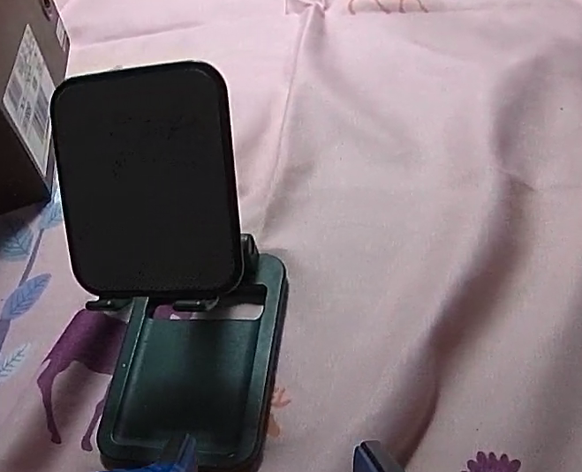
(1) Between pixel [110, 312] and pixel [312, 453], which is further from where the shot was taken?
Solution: pixel [110, 312]
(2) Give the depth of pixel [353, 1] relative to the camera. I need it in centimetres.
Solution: ~46.7 centimetres
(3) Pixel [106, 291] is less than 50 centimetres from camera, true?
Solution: yes
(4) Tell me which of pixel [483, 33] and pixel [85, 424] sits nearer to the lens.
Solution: pixel [85, 424]
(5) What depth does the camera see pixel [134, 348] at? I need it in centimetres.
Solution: ~29.1 centimetres
